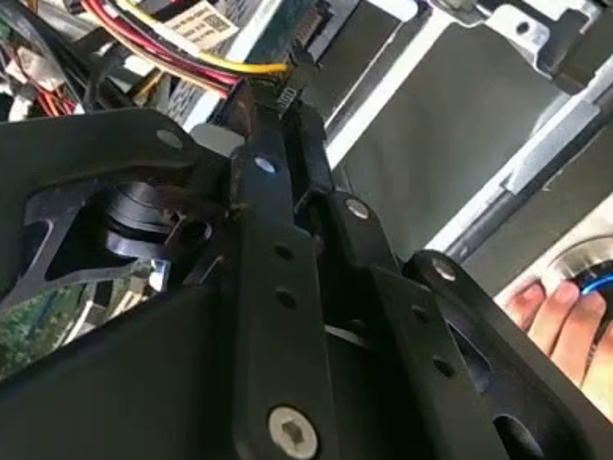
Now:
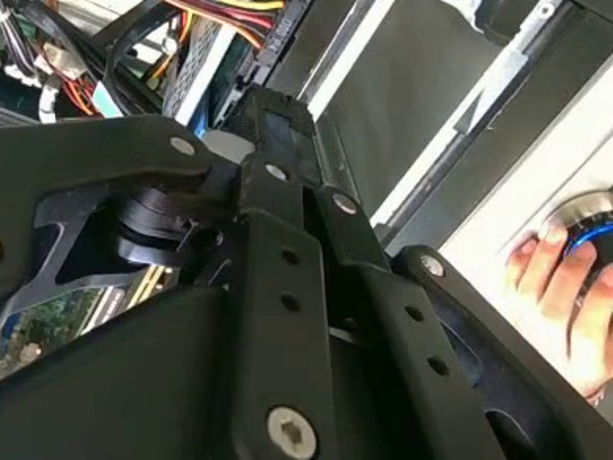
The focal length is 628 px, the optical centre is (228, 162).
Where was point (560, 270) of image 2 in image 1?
[569, 322]
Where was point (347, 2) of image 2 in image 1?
[386, 28]
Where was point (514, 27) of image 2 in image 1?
[588, 72]
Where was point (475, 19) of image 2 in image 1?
[537, 60]
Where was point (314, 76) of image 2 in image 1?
[338, 113]
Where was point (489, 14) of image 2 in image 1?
[555, 55]
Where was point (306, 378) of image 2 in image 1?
on the gripper
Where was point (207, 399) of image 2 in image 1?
on the gripper
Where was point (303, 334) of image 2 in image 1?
on the gripper
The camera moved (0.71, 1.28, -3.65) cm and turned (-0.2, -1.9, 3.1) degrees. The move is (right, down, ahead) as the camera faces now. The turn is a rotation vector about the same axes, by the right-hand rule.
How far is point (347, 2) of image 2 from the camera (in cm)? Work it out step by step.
Same point in image 1: (386, 28)
Lens distortion: small
Corrected for the turn = (386, 28) rotated by (0.2, 1.9, -3.1) degrees = (401, 16)
Parallax in x = 401 - 347 = 54 px
Pixels from centre = 401 - 228 = 173 px
Depth = (focal length × move right - pixels from centre × move ahead) / parallax = (628 × 0.71 - 173 × (-3.65)) / 54 = (445.88 - (-631.45)) / 54 = 1077.33 / 54 = 20.0 cm
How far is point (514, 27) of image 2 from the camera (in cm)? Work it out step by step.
Same point in image 1: (588, 72)
Lens distortion: small
Corrected for the turn = (588, 72) rotated by (0.2, 1.9, -3.1) degrees = (611, 48)
Parallax in x = 611 - 514 = 97 px
Pixels from centre = 611 - 228 = 383 px
Depth = (focal length × move right - pixels from centre × move ahead) / parallax = (628 × 0.71 - 383 × (-3.65)) / 97 = (445.88 - (-1397.95)) / 97 = 1843.83 / 97 = 19.0 cm
